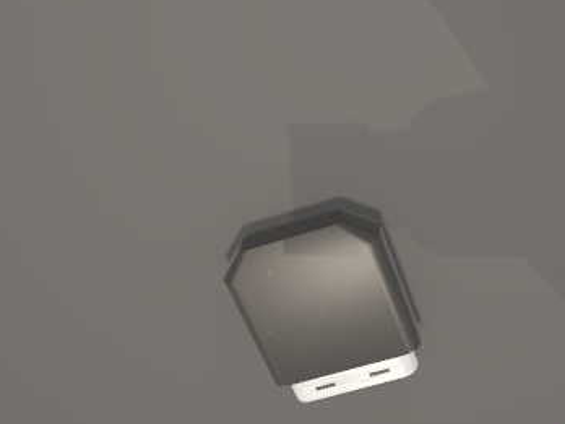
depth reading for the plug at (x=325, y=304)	8.6 inches
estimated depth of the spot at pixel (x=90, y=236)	8.9 inches
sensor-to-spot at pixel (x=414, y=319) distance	8.9 inches
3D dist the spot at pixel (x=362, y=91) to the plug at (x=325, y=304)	1.9 inches
